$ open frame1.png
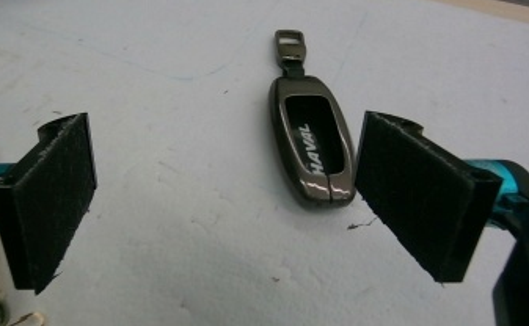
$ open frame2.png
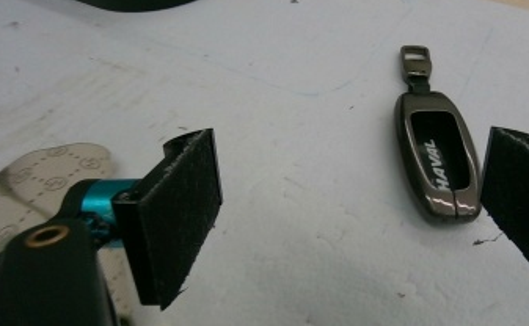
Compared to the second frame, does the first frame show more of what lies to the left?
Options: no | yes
no
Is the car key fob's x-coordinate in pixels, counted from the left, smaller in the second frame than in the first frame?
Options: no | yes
no
